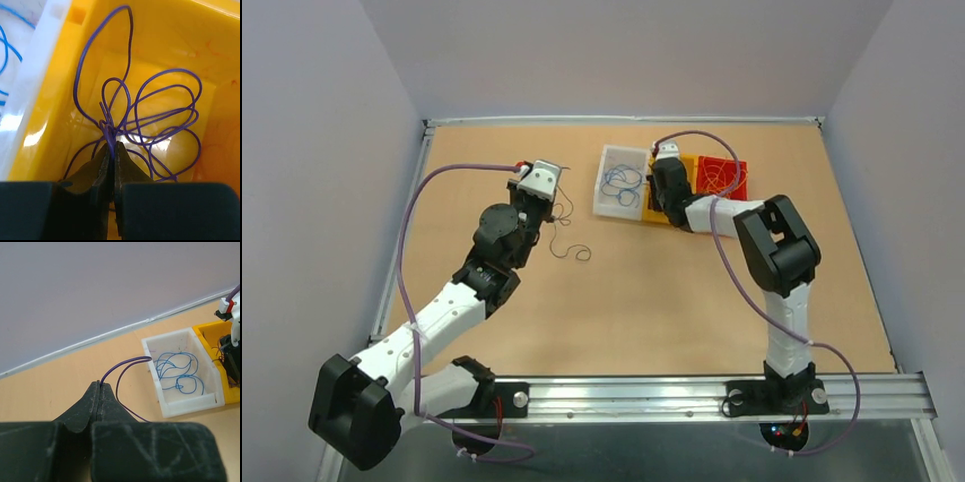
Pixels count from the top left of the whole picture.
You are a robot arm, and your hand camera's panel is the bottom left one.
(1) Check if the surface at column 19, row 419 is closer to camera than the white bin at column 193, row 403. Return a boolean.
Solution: false
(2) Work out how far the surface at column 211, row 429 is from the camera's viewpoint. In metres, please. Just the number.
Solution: 0.380
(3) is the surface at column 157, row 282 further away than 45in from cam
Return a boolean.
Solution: false
